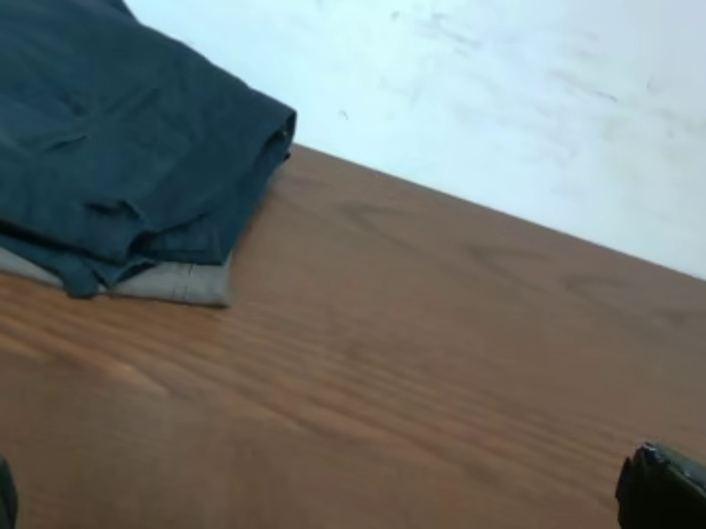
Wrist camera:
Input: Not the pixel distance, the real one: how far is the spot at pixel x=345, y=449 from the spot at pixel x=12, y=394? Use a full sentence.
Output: The real-world distance between the spot at pixel x=345, y=449 and the spot at pixel x=12, y=394 is approximately 15.8 cm.
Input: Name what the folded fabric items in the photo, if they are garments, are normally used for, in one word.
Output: Wearing
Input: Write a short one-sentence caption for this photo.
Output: Folded dark blue and grey fabric lies on a brown wooden surface beside a scuffed white wall.
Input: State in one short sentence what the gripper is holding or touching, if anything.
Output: The gripper doesn't appear to be holding or touching anything.
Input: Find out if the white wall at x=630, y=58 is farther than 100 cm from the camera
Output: Nope
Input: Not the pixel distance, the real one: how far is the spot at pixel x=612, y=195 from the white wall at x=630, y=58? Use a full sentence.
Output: The segment joining the spot at pixel x=612, y=195 and the white wall at x=630, y=58 has a length of 13.4 cm.
